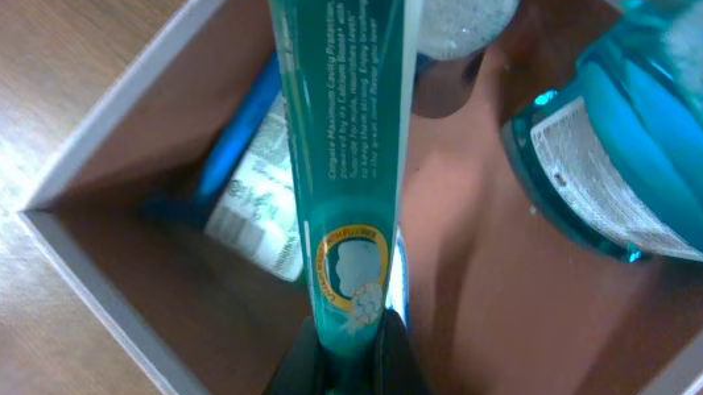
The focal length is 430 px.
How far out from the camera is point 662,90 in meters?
0.09

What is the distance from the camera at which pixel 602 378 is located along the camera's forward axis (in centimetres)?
15.3

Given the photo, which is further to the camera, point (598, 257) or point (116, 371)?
point (116, 371)

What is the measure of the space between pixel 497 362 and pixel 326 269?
17.8 centimetres

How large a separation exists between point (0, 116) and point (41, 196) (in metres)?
0.16

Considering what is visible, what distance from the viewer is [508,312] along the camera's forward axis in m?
0.21

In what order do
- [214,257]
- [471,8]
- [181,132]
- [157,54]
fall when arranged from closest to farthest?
[471,8], [157,54], [181,132], [214,257]

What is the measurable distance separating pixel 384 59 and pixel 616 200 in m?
0.11

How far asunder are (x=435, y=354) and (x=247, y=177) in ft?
0.42

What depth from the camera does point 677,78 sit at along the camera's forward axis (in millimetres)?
86

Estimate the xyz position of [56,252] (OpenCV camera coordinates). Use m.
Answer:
(-0.105, 0.019, 0.146)

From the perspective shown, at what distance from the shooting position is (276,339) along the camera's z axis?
223 mm

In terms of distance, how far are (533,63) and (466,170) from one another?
0.197 feet

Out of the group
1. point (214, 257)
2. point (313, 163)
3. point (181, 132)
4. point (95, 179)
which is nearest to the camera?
point (313, 163)

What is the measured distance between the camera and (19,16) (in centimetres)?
25.7

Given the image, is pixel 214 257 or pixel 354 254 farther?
pixel 214 257

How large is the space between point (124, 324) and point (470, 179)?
0.546 ft

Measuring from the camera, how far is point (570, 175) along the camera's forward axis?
0.15m

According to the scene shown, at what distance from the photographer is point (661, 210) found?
111 mm

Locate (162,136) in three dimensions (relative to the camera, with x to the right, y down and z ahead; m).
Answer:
(-0.084, -0.027, 0.185)

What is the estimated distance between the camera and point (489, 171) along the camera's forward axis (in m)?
0.22

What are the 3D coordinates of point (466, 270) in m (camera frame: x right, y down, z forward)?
(0.057, 0.036, 0.218)

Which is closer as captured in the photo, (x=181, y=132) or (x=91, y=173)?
(x=91, y=173)
